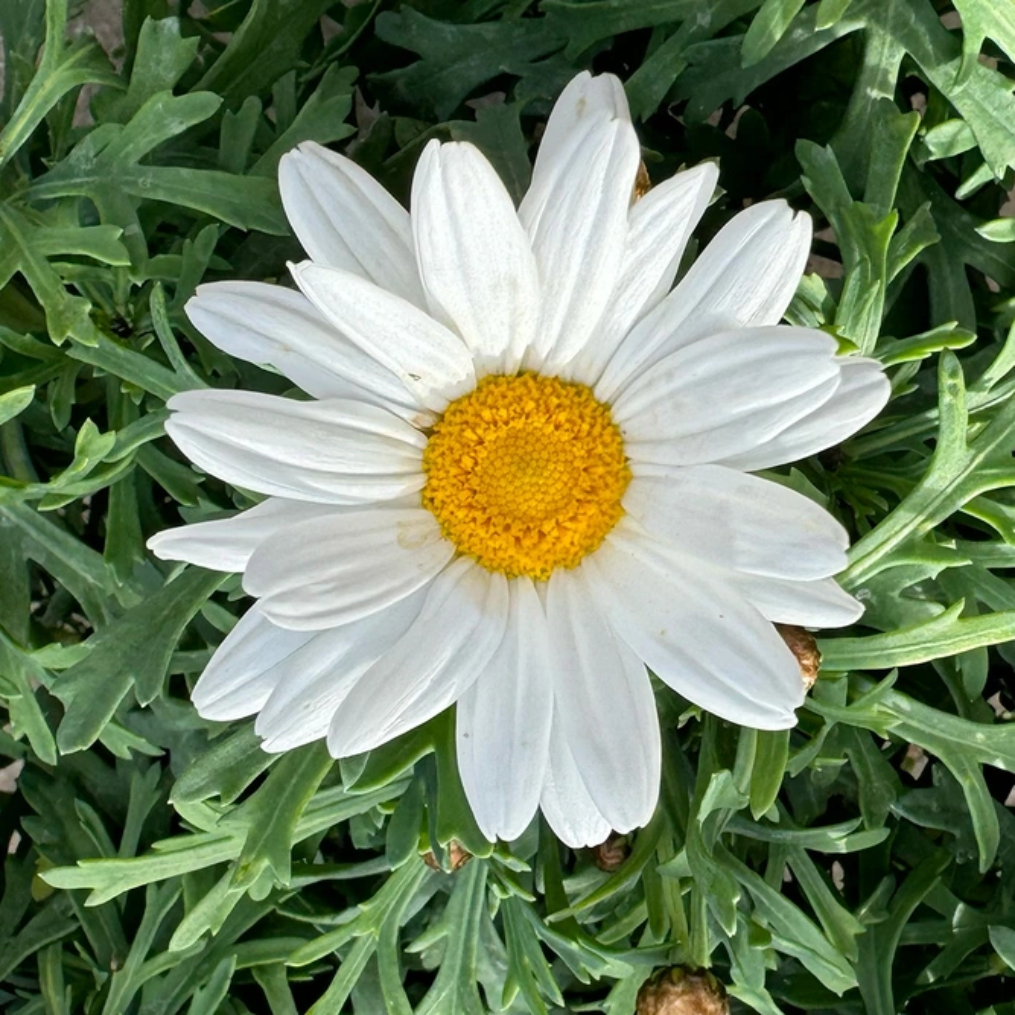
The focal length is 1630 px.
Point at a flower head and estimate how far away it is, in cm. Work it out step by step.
Location: (521, 470)
Endpoints: (484, 830), (618, 87)
Apparent size = √((618 - 484)² + (830 - 87)²) = 755 px
Real size ≈ 5.8 cm
Depth = focal length × real size / apparent size = 1630 × 5.8 / 755 = 12.5 cm
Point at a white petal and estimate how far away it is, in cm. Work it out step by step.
Location: (580, 230)
Endpoints: (553, 367), (598, 111)
Apparent size = √((598 - 553)² + (367 - 111)²) = 260 px
Real size ≈ 1.9 cm
Depth = focal length × real size / apparent size = 1630 × 1.9 / 260 = 11.9 cm
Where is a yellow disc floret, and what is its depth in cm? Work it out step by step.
Location: (525, 474)
Endpoints: (423, 489), (626, 460)
Apparent size = √((626 - 423)² + (489 - 460)²) = 205 px
Real size ≈ 1.6 cm
Depth = focal length × real size / apparent size = 1630 × 1.6 / 205 = 12.7 cm
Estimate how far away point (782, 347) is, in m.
0.117
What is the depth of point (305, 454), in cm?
12.5
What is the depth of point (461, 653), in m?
0.129
